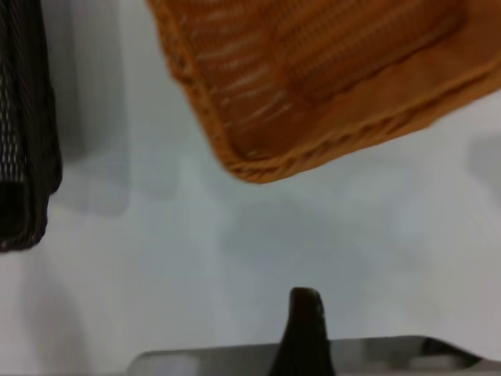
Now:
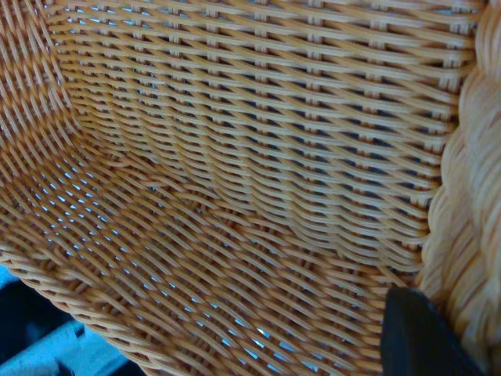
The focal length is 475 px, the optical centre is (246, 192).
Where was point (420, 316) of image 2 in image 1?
on the gripper
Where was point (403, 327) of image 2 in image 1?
on the gripper
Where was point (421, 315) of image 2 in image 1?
on the gripper
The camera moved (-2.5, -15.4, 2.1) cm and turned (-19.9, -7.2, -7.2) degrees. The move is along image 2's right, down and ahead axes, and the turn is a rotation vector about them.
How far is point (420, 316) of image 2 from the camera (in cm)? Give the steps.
Same point in image 1: it moves with the camera, so can't triangulate
Depth by eye ≈ 10.6 cm
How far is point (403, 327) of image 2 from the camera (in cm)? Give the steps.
Same point in image 1: it moves with the camera, so can't triangulate
Depth by eye ≈ 10.3 cm
